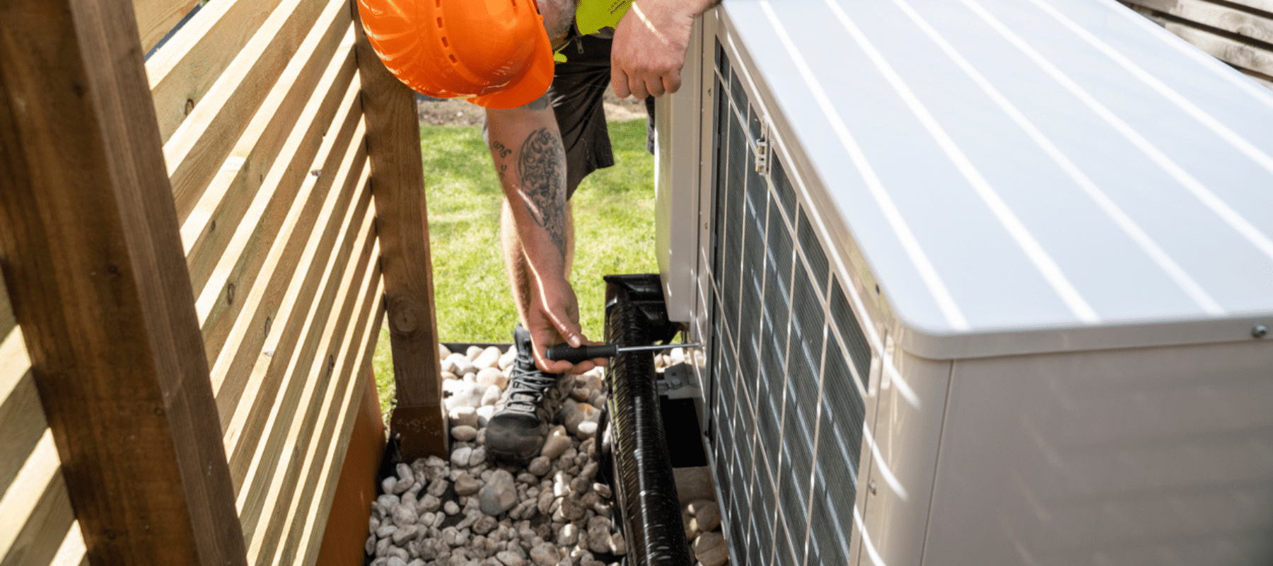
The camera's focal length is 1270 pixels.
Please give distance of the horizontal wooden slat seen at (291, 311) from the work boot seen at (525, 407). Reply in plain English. The Euclidean distance from the horizontal wooden slat seen at (291, 311) to the work boot seen at (525, 407) measures 0.78 metres.
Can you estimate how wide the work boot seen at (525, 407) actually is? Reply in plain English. For the work boot seen at (525, 407), the width is 0.11 metres.
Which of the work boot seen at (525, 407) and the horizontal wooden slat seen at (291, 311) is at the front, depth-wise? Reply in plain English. Comparing how far the work boot seen at (525, 407) and the horizontal wooden slat seen at (291, 311) are from the camera, the nearer is the horizontal wooden slat.
